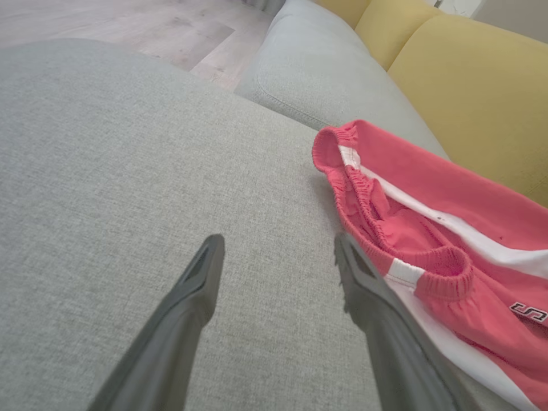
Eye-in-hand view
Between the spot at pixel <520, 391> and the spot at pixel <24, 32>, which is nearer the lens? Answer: The spot at pixel <520, 391>
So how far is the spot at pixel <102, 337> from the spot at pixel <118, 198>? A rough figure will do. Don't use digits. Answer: Eight centimetres
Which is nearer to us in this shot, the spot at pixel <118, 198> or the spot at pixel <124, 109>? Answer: The spot at pixel <118, 198>
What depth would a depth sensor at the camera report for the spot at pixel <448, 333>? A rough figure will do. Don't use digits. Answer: Eighteen centimetres
